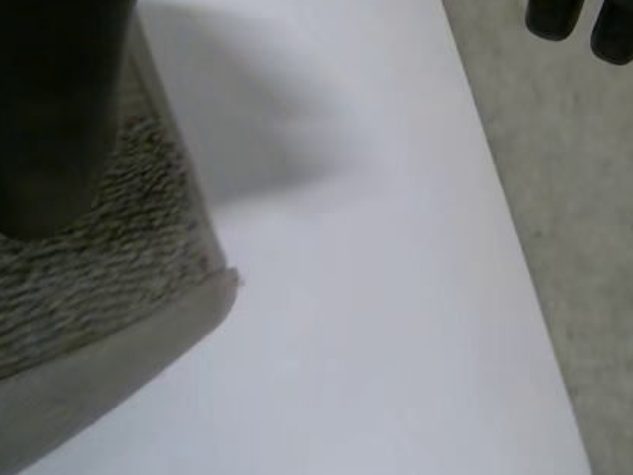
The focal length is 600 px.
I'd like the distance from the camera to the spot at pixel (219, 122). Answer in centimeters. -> 21.9
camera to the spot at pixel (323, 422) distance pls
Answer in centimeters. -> 22.9
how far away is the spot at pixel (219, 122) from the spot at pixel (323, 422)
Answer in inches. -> 4.6
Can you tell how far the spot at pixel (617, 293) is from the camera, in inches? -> 19.9
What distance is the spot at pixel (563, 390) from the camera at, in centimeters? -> 54.1
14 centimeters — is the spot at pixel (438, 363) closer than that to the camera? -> no
